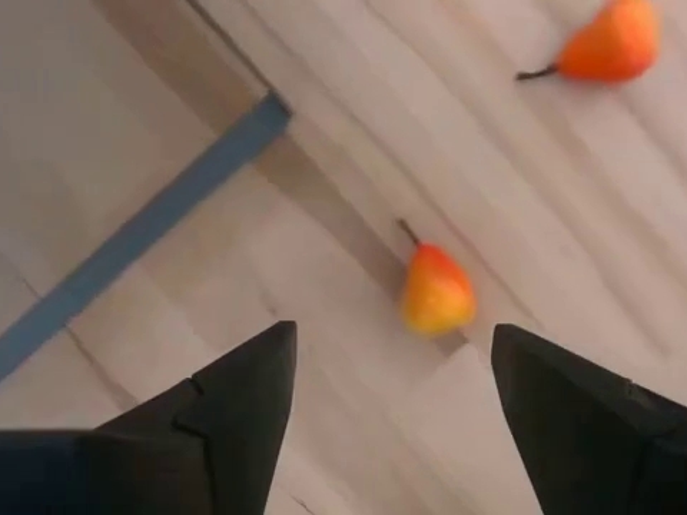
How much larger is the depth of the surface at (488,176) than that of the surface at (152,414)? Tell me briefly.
Around 13.6 cm, I think.
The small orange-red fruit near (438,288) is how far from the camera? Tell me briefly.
Depth: 18.4 cm.
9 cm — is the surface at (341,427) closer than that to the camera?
nope
